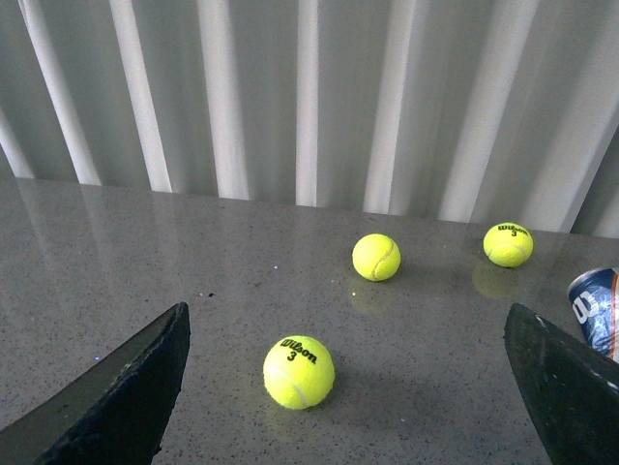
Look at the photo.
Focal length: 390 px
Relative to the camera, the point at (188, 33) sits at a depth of 619 millimeters.
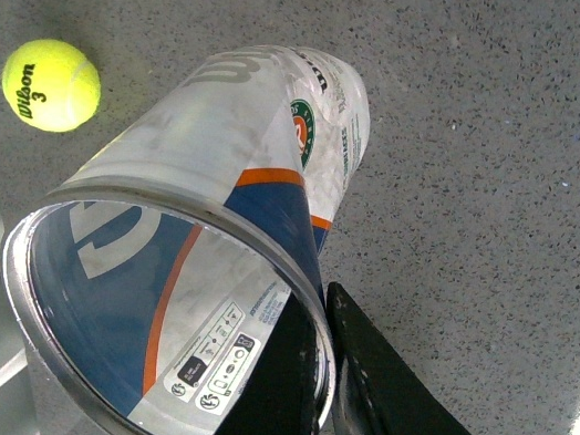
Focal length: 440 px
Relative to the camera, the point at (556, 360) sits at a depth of 325 millimeters.
